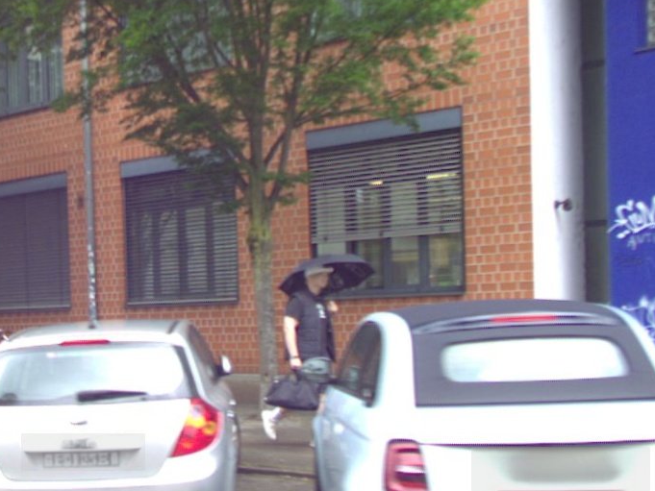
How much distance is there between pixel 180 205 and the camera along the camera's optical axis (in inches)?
643

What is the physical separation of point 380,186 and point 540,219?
221 cm

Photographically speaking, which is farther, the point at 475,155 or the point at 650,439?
the point at 475,155

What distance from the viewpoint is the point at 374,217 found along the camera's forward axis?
1459cm

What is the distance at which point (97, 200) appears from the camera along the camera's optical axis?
55.6 feet

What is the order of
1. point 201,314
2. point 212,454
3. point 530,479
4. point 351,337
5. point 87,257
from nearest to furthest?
1. point 530,479
2. point 212,454
3. point 351,337
4. point 201,314
5. point 87,257

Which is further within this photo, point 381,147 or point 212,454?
point 381,147

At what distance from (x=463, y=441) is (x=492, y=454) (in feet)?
0.67

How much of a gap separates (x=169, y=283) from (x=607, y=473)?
512 inches

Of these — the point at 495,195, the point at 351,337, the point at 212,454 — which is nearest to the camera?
the point at 212,454

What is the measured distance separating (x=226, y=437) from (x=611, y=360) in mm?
2149

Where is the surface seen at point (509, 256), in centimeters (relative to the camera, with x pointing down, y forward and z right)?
(17, 1373, 231)

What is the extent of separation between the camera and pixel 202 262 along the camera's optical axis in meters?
16.0

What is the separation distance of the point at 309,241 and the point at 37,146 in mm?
5964

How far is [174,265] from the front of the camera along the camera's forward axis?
16.4 meters

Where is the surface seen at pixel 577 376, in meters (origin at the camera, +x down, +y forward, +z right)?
(0.54, 4.32, 1.00)

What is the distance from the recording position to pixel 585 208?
16.1 m

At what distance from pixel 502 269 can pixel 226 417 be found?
8.73 metres

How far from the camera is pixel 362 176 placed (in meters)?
14.9

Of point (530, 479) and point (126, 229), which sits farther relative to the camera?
point (126, 229)

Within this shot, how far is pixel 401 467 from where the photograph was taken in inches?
165

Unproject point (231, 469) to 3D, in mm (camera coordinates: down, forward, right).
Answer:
(1280, 5619, -552)

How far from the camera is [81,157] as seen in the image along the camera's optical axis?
1714cm
